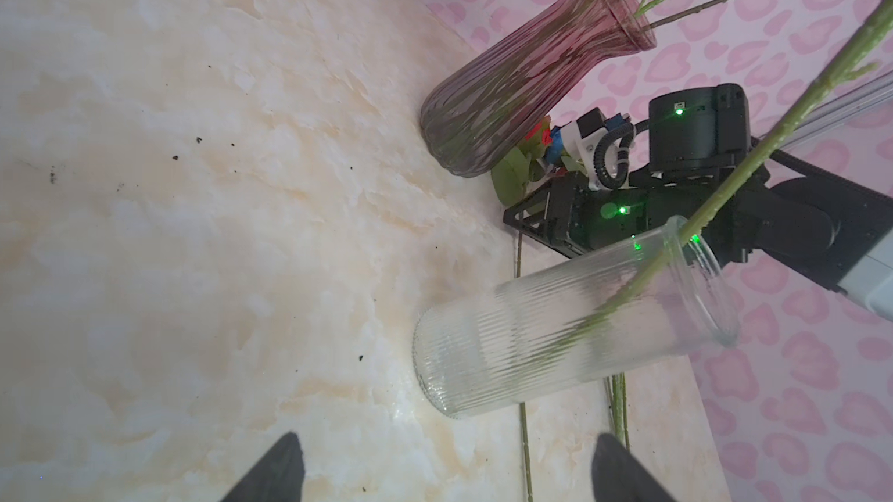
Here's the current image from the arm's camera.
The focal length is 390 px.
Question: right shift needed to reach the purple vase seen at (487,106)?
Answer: yes

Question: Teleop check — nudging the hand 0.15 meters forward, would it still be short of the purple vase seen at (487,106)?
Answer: yes

